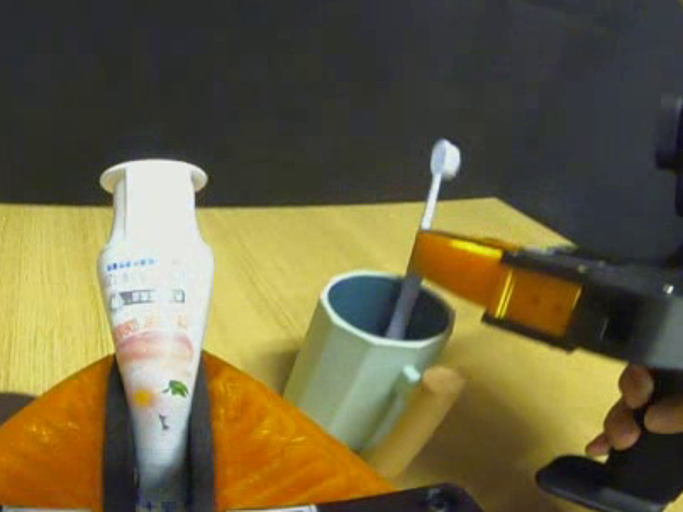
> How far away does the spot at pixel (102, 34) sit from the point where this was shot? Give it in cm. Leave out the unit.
43.6
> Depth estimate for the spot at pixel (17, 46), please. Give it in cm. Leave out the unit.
40.1
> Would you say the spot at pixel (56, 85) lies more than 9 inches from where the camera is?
Yes
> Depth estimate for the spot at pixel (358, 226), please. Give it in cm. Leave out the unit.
70.4
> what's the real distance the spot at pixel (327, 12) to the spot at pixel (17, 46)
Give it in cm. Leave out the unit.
33.2
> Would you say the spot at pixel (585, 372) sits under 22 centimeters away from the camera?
No
